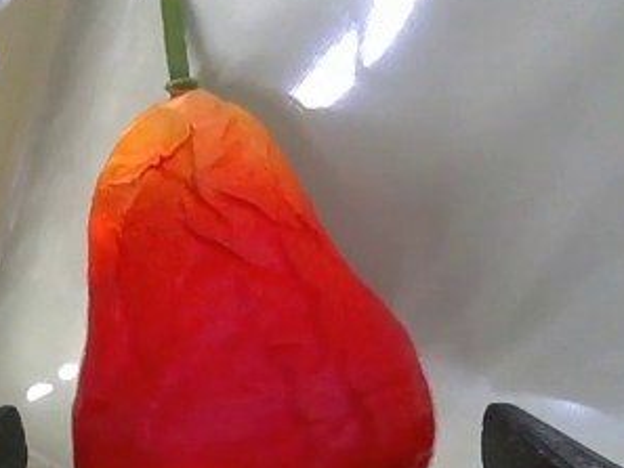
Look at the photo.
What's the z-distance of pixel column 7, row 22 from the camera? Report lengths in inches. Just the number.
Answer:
5.2
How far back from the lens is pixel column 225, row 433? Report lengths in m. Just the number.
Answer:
0.116
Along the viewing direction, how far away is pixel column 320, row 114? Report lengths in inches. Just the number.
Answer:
5.8
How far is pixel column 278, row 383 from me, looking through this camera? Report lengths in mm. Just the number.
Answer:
117
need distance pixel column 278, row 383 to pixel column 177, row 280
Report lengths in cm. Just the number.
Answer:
2.2
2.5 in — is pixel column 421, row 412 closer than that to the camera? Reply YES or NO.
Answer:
NO
